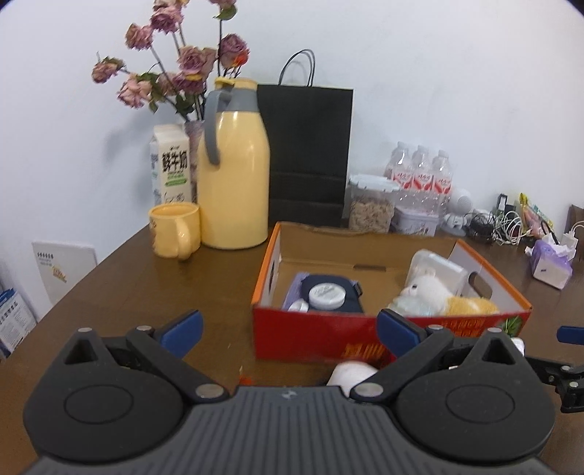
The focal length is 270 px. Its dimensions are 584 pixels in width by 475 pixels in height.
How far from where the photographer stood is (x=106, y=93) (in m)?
0.591

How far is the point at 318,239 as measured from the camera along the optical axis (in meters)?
0.440

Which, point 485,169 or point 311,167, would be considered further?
point 485,169

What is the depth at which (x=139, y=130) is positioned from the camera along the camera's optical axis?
0.641 metres

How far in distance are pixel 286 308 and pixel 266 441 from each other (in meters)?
0.301

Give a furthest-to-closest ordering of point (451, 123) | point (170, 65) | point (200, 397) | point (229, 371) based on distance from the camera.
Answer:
point (451, 123) > point (170, 65) > point (229, 371) > point (200, 397)

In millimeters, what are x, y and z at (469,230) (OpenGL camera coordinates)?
(532, 42, -685)

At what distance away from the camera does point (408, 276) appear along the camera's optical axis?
36.9cm

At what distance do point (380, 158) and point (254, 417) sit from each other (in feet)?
2.360

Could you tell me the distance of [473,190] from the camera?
0.689m

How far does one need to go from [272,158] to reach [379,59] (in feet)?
1.315

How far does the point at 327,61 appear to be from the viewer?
1.886 feet

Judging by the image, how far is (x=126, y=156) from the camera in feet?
2.196

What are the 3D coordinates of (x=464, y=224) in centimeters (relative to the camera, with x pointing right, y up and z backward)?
(51.4, 5.9, -68.8)

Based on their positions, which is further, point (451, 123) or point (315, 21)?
point (451, 123)

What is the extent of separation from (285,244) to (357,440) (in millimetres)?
406

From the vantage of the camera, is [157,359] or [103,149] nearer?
[157,359]

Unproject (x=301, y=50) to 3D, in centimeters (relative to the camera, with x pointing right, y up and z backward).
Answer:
(2.7, 48.0, -55.4)

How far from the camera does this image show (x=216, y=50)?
41.6 centimetres

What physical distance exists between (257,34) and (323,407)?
764 mm

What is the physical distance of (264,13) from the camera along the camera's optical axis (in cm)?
51.8

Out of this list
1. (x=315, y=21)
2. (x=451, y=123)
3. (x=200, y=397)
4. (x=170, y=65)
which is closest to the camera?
(x=200, y=397)

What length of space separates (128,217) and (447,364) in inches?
34.61
